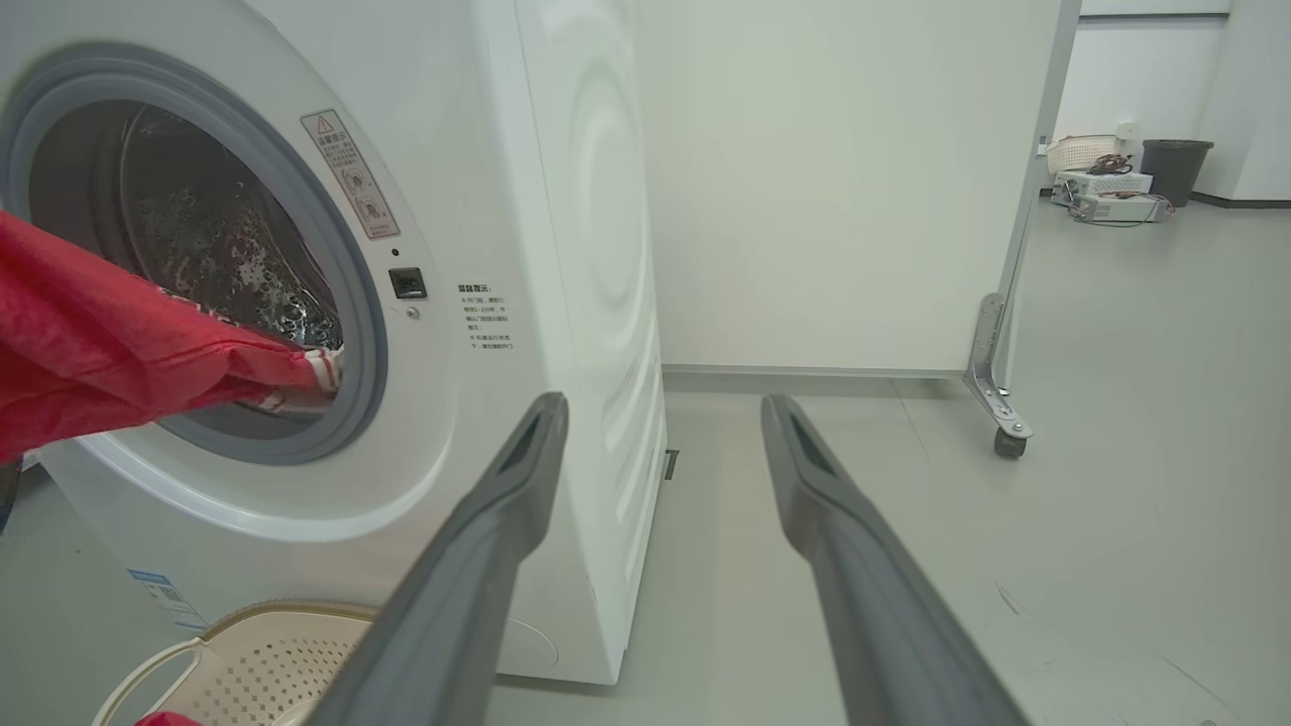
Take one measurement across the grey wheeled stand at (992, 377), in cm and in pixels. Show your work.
Actual span ≈ 25.8 cm
Opposite edges: (979, 313), (1009, 456)
Span in the image = √((1009 - 979)² + (456 - 313)²) = 146 px
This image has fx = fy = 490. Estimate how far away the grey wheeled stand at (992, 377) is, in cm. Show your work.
Depth = focal length × actual span / span in the image = 490 × 25.8 / 146 = 86.6 cm
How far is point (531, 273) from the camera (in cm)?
30.9
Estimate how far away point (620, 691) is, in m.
0.547
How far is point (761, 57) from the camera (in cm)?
74.2
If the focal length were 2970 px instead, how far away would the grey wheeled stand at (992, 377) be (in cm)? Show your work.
Depth = focal length × actual span / span in the image = 2970 × 25.8 / 146 = 524.8 cm
